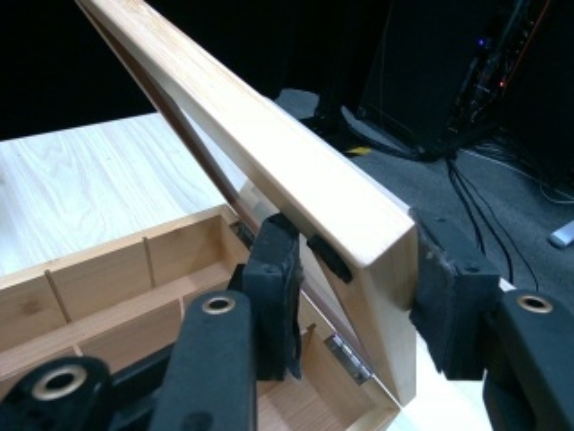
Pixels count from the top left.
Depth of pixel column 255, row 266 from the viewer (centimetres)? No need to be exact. 8 centimeters
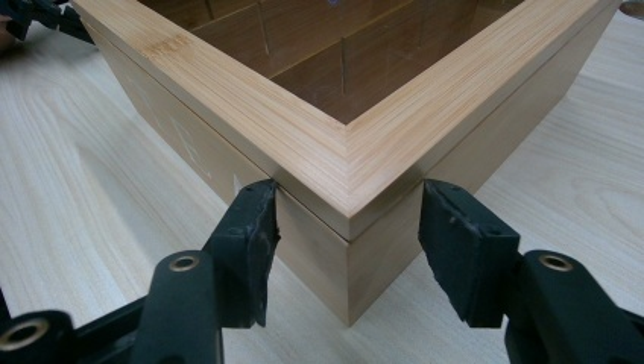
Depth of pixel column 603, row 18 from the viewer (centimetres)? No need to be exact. 18 centimeters
